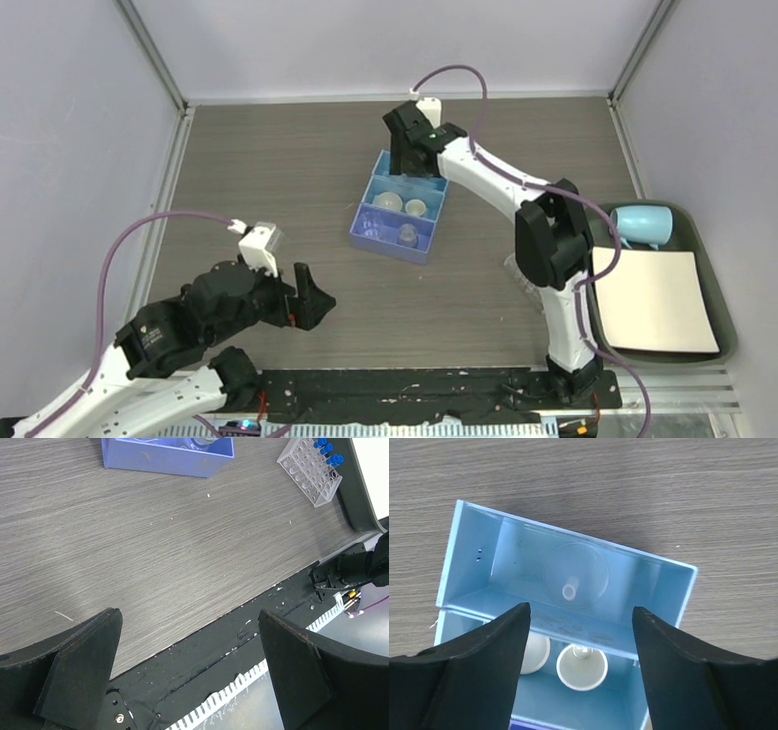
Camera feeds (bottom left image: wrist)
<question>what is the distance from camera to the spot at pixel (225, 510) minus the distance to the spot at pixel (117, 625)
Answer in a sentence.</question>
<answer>Measured from the camera, the spot at pixel (225, 510) sits behind the spot at pixel (117, 625) by 0.262 m.</answer>
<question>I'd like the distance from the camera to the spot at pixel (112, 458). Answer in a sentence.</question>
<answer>By my estimate, the spot at pixel (112, 458) is 0.297 m from the camera.</answer>
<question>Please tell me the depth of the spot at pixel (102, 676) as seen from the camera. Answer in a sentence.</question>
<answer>The camera's distance to the spot at pixel (102, 676) comes out to 0.119 m.</answer>
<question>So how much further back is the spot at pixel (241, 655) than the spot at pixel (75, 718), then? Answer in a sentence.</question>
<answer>The range offset of the spot at pixel (241, 655) beyond the spot at pixel (75, 718) is 0.309 m.</answer>
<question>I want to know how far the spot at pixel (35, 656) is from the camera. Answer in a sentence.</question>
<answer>The z-distance from the camera to the spot at pixel (35, 656) is 0.075 m.</answer>
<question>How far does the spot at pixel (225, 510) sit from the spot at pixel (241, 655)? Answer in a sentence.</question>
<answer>The estimated distance from the spot at pixel (225, 510) to the spot at pixel (241, 655) is 0.246 m.</answer>
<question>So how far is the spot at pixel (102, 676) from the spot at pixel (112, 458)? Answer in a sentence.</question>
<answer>The spot at pixel (112, 458) lies at a distance from the spot at pixel (102, 676) of about 0.278 m.</answer>
